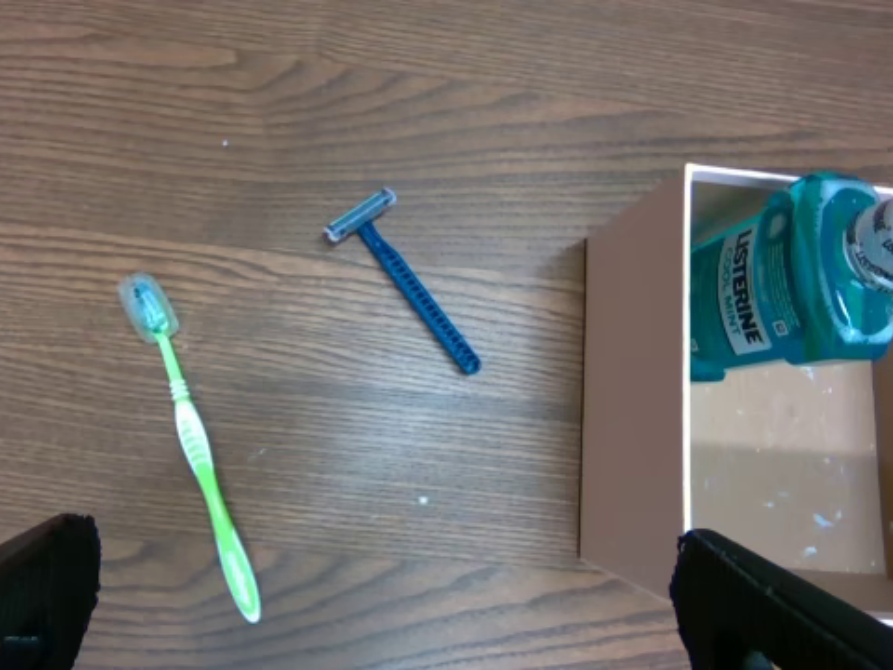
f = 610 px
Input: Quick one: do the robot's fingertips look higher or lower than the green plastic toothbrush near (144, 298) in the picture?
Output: lower
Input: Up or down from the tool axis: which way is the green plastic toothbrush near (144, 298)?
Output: down
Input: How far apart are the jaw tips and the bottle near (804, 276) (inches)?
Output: 8.4 in
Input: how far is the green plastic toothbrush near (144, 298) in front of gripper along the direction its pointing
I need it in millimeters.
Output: 213 mm
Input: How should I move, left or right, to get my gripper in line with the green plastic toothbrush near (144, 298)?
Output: left
